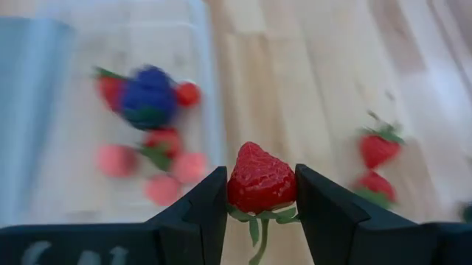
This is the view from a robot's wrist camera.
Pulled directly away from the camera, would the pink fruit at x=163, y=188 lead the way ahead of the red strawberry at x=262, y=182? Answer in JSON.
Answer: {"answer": "yes"}
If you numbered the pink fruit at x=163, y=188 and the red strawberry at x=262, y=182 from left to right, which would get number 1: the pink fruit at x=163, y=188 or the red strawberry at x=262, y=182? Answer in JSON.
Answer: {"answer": "the pink fruit"}
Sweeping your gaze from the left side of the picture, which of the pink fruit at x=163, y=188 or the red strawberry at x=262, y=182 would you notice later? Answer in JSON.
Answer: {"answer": "the red strawberry"}
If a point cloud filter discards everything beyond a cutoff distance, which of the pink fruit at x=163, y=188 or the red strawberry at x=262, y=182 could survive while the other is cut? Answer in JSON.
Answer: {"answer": "the red strawberry"}
